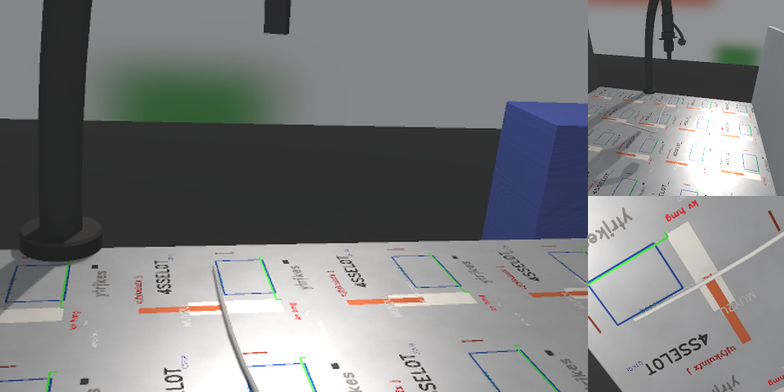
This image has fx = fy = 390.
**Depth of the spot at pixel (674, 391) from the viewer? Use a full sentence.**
The photo places the spot at pixel (674, 391) at a depth of 42.7 cm.

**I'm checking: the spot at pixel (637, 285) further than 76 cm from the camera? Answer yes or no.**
no

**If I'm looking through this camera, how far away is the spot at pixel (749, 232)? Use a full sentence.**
The z-distance from the camera to the spot at pixel (749, 232) is 36.6 cm.

